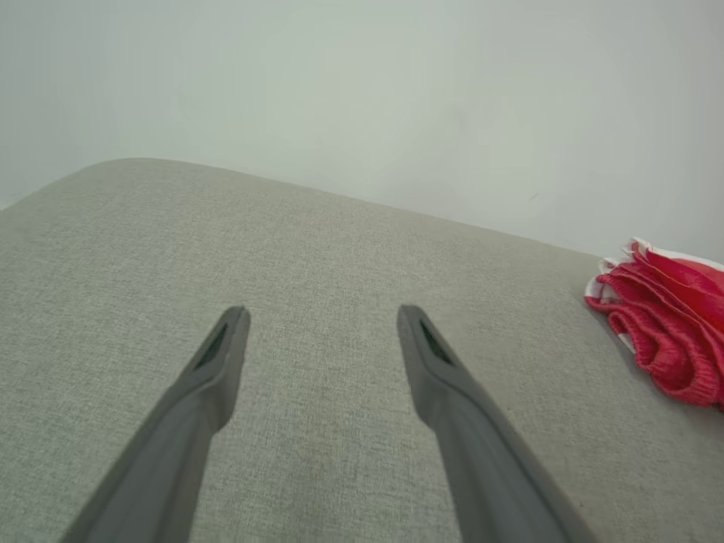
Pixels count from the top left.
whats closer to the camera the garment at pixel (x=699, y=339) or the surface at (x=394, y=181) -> The garment at pixel (x=699, y=339) is closer to the camera.
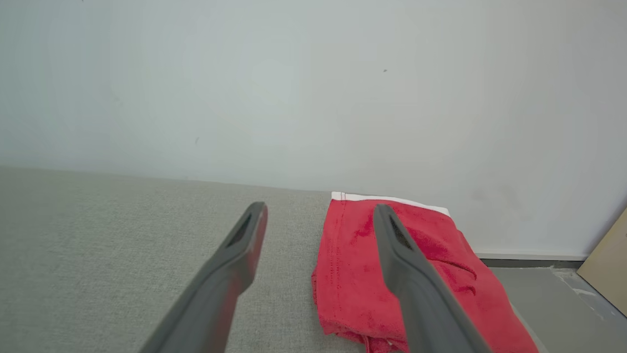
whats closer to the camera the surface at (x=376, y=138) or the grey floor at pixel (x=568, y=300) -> The surface at (x=376, y=138) is closer to the camera.
